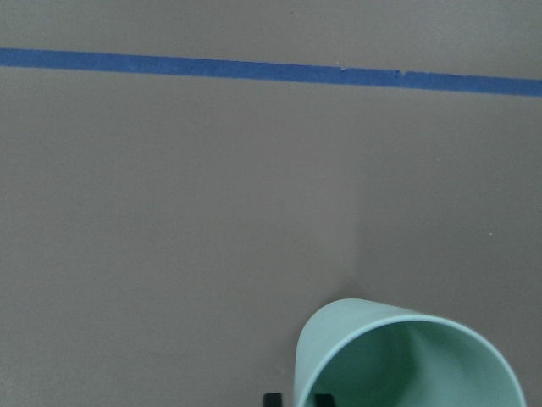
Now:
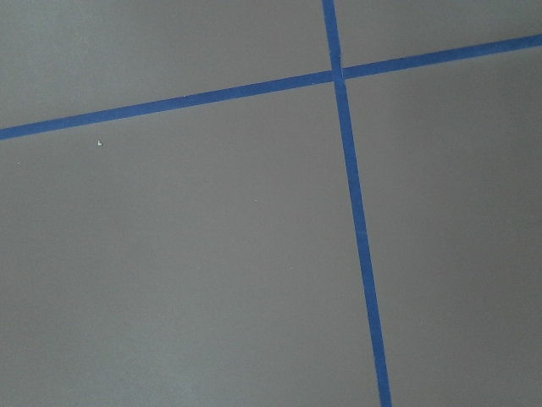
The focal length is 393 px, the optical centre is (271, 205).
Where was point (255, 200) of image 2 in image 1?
out of view
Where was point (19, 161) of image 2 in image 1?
out of view
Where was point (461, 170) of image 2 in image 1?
[73, 242]
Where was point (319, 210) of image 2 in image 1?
out of view
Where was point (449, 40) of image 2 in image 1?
[95, 34]
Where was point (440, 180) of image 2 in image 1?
[38, 251]
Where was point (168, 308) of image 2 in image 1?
out of view
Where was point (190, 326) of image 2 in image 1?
out of view
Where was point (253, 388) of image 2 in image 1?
out of view
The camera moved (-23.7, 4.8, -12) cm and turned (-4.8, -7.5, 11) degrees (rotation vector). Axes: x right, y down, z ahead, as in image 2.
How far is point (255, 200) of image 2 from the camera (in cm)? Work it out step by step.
Match in image 1: out of view, so can't triangulate
Depth ≈ 35.7 cm
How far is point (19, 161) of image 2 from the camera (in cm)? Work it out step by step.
Match in image 1: out of view, so can't triangulate
Depth ≈ 37.5 cm
